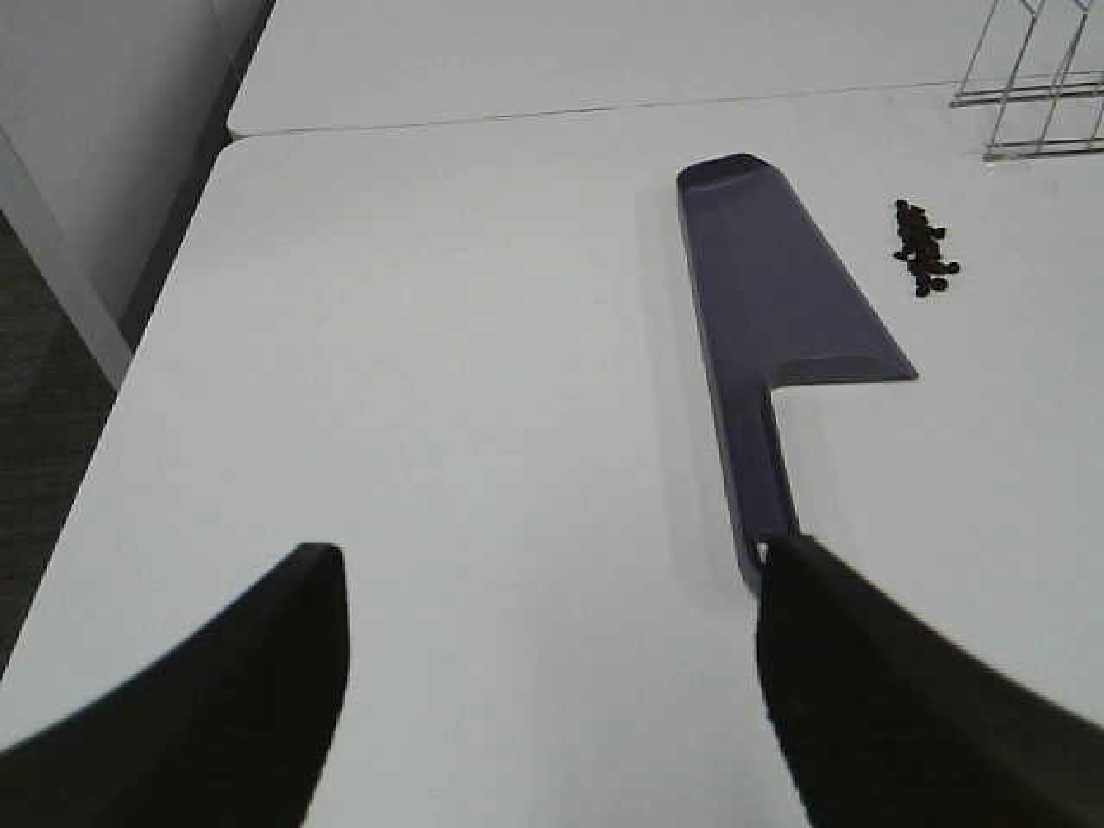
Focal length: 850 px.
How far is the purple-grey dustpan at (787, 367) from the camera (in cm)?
49.5
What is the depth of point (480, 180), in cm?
62.1
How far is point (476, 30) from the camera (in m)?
0.774
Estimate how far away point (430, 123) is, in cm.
67.4
